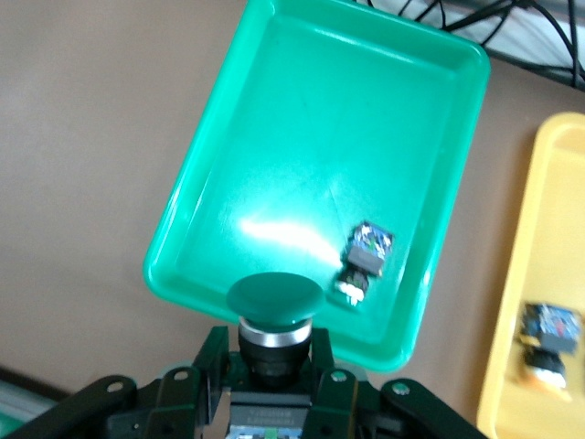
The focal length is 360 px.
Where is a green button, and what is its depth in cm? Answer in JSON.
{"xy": [274, 303], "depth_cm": 13.1}
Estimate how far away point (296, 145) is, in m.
0.357
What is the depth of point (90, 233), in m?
0.341
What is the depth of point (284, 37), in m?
0.372
